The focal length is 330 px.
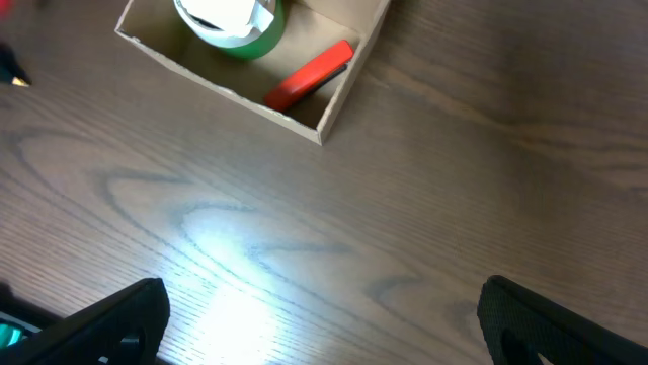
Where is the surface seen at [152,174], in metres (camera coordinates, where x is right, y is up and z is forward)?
(-0.190, 0.007, 0.368)

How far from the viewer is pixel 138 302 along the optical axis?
0.265ft

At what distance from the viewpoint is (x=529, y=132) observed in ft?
1.179

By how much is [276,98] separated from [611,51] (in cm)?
36.8

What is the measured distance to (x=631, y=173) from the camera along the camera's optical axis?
0.357m

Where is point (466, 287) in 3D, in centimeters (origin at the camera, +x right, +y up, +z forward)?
(16.1, -11.8, 36.2)

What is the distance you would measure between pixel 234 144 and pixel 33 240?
10.08 inches

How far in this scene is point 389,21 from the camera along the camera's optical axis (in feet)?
1.190

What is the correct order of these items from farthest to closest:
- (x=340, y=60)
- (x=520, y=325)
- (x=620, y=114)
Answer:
1. (x=620, y=114)
2. (x=340, y=60)
3. (x=520, y=325)

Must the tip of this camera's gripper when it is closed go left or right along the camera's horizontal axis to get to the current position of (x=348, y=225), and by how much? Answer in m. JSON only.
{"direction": "right", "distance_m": 0.031}

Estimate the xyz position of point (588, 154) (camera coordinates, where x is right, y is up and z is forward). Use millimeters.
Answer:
(294, 29, 358)

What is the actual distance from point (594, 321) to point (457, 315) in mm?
150

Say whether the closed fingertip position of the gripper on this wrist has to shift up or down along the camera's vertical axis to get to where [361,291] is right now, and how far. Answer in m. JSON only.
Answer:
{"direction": "down", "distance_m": 0.088}

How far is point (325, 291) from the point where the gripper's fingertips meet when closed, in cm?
28.5

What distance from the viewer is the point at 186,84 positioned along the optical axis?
36.7 cm

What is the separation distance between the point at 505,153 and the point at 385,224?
0.154 meters

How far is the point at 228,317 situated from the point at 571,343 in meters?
0.363

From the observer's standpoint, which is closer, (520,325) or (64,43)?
(520,325)

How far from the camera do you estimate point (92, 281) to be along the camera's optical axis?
371 millimetres

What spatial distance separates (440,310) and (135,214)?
359 millimetres

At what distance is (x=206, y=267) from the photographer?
14.49 inches

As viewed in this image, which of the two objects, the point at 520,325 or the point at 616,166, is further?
the point at 616,166

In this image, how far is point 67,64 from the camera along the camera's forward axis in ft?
1.210

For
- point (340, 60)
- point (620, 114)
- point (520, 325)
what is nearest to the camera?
point (520, 325)

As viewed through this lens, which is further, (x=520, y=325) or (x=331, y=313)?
(x=331, y=313)

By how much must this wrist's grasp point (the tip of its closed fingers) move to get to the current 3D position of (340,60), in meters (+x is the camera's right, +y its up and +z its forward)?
(0.019, 0.151, 0.222)

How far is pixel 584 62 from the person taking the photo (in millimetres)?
358
